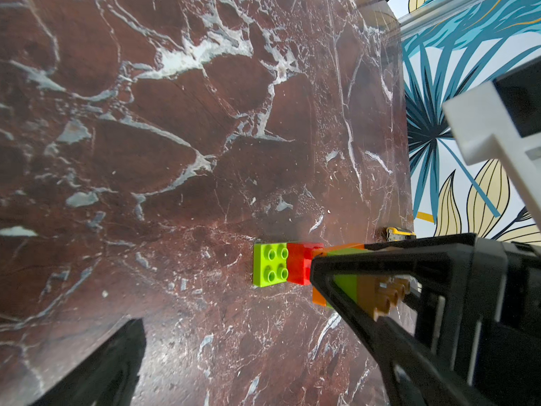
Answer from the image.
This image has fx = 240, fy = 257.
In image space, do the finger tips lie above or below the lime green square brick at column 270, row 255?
In the frame, the finger tips are below the lime green square brick at column 270, row 255.
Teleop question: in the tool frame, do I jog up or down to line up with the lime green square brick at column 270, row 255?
The gripper should go down.
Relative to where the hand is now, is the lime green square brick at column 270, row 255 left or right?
Right, no doubt.
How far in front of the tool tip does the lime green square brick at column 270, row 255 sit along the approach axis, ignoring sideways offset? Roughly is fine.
9 centimeters forward.
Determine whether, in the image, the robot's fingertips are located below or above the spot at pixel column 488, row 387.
The robot's fingertips appear above the spot at pixel column 488, row 387 in the image.
